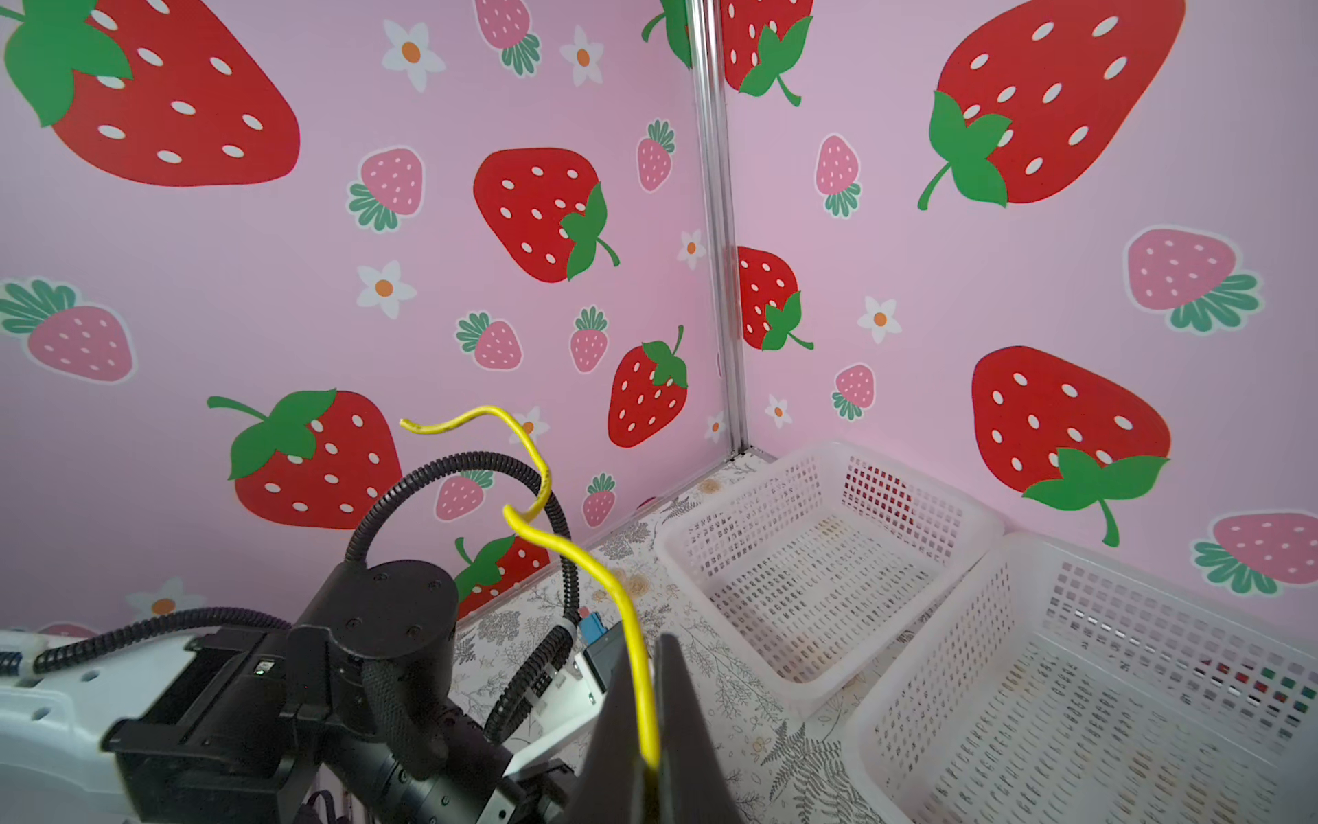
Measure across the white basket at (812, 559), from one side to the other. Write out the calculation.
True size: about 27.0 cm
Edge pixels: (763, 470), (905, 627)
Size in pixels = sqrt((905 - 763)^2 + (627 - 470)^2) = 212 px
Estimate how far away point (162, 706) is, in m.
0.227
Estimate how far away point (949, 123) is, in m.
0.496
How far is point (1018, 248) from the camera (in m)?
0.485
